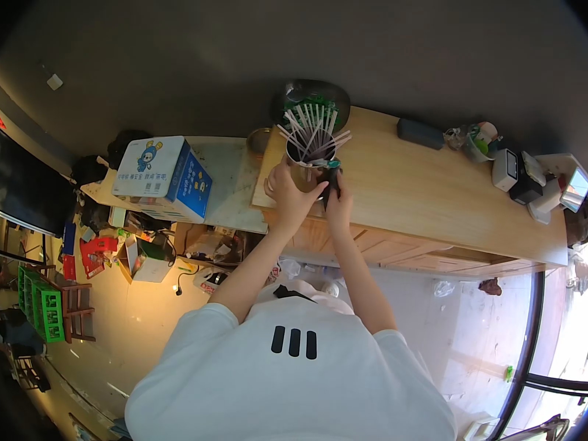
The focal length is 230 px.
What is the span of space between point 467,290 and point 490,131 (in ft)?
5.19

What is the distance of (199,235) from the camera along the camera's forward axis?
141.0 centimetres

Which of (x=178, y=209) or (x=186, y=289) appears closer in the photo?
(x=178, y=209)

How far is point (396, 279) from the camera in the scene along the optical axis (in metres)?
1.55

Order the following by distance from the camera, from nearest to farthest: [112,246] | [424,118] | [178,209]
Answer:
[424,118], [178,209], [112,246]

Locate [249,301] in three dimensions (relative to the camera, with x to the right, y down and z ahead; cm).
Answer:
(-8.5, 15.5, 40.9)

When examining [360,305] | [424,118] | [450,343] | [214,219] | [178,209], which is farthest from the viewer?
[450,343]

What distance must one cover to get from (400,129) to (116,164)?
1.31m

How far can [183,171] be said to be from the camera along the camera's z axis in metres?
0.64

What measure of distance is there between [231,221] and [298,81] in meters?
0.55

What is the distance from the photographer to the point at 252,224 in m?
0.84

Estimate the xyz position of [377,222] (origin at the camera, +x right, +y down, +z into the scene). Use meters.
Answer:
(0.217, 0.006, 0.557)

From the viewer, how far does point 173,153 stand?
1.938 feet

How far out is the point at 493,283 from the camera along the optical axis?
1.47m

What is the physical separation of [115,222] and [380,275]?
80.52 inches

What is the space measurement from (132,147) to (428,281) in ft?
6.48

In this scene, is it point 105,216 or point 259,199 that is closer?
point 259,199

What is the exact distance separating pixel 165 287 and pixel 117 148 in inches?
42.61

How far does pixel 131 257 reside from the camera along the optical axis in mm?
1219

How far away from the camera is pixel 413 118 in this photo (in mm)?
567

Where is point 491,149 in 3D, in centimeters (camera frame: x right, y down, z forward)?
(71.1, -25.6, 55.0)

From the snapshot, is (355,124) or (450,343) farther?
(450,343)

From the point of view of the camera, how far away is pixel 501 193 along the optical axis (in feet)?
1.89
